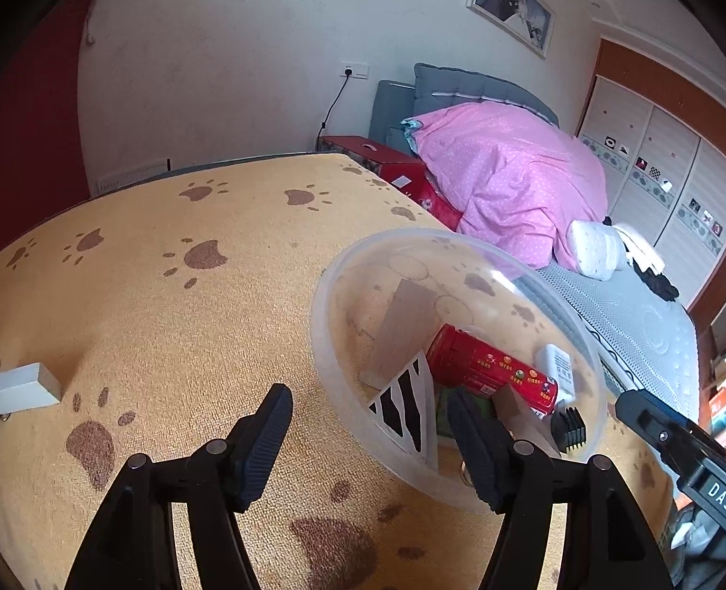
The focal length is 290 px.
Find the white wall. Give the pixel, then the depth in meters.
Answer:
(224, 86), 0.982 meters

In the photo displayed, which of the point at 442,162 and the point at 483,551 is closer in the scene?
the point at 483,551

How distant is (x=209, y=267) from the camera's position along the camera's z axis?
0.707 ft

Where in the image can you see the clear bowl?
(330, 370)

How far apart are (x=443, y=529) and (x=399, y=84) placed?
69.93 inches

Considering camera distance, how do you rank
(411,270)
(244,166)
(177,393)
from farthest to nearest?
(244,166) > (411,270) > (177,393)

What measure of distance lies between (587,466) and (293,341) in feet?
0.557

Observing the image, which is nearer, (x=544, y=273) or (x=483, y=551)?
(x=483, y=551)

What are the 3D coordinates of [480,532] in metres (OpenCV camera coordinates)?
(0.063, 0.127, 0.109)

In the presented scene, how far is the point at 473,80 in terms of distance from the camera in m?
1.322

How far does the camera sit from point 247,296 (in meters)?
0.202

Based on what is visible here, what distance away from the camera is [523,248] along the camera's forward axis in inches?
37.26

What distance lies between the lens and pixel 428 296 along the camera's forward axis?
23.8 cm

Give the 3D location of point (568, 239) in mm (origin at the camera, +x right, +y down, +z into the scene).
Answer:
(826, -237, 958)

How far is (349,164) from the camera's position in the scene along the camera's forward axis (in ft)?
1.468

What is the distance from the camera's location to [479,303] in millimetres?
247

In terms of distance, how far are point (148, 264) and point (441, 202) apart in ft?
4.177

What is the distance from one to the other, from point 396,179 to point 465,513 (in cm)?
123.1

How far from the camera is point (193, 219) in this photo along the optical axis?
0.261 meters

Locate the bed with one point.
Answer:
(628, 313)

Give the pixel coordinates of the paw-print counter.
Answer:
[177,313]
